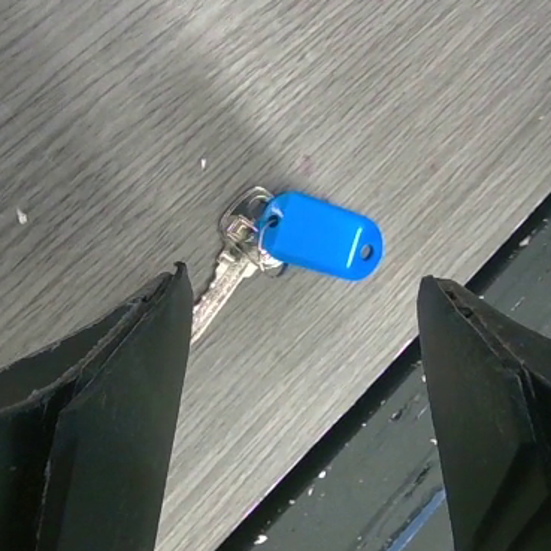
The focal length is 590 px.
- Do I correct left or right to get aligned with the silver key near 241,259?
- Left.
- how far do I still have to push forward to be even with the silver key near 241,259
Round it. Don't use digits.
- One inch.
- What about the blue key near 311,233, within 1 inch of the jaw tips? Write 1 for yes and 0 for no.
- 0
